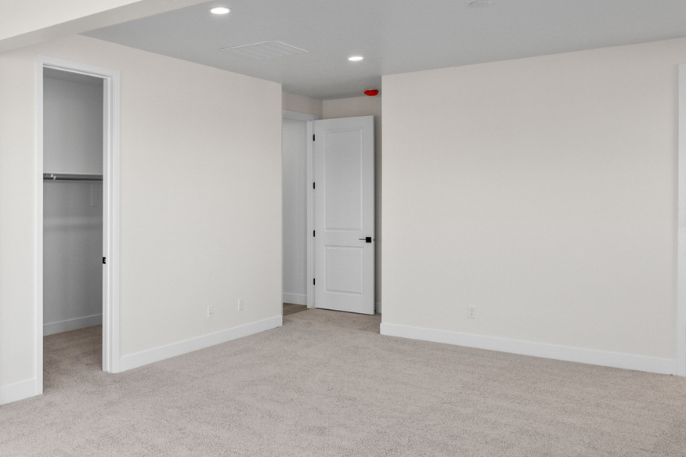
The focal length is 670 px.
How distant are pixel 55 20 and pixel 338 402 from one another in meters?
3.05

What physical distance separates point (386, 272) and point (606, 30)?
9.38 feet

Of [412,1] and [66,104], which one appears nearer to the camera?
[412,1]

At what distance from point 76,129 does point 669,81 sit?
17.2 feet

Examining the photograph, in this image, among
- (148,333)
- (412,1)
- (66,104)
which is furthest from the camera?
(66,104)

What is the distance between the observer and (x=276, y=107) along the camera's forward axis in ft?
23.3

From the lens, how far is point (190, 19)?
14.3ft

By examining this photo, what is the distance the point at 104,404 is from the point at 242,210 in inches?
107

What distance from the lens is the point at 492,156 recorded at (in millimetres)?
6571

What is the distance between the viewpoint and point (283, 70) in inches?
255

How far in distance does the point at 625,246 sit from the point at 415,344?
192 centimetres

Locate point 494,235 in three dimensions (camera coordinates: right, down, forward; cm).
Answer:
(128, 5, 662)

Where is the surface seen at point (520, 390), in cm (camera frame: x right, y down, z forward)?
(118, 115, 531)

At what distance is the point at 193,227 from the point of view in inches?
232

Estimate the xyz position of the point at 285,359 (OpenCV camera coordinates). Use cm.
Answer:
(-54, 111, 581)

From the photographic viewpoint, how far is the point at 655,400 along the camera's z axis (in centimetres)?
526

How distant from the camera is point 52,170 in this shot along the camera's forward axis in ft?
20.6

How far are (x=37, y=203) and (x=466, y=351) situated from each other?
4030 mm

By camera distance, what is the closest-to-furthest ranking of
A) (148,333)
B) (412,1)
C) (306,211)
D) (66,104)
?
(412,1)
(148,333)
(66,104)
(306,211)

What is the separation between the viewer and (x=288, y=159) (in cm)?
876

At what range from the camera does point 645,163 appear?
20.0 feet

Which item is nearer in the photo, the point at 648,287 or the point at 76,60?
the point at 76,60

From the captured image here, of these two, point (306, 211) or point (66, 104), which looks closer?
point (66, 104)
